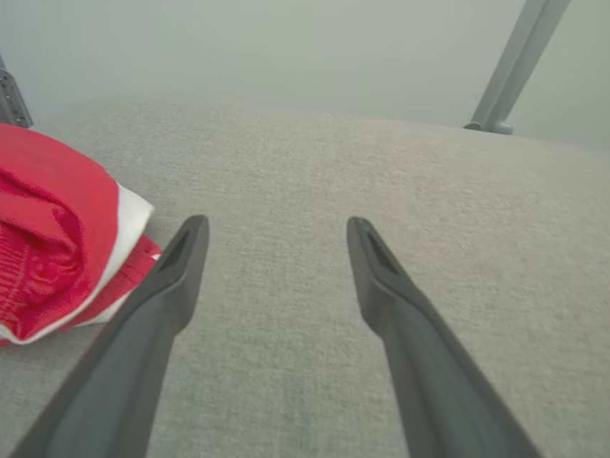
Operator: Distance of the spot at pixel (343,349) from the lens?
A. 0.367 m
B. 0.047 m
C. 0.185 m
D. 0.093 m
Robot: C. 0.185 m
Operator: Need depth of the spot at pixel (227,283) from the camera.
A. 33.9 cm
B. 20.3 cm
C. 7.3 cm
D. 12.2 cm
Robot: B. 20.3 cm
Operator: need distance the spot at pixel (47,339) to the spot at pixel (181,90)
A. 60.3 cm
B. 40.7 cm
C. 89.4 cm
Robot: A. 60.3 cm
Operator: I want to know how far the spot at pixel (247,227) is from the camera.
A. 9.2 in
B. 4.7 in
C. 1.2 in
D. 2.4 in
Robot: A. 9.2 in
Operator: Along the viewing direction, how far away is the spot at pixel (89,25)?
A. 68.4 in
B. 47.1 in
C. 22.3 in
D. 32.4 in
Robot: C. 22.3 in
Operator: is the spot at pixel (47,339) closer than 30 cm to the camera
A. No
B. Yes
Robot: B. Yes
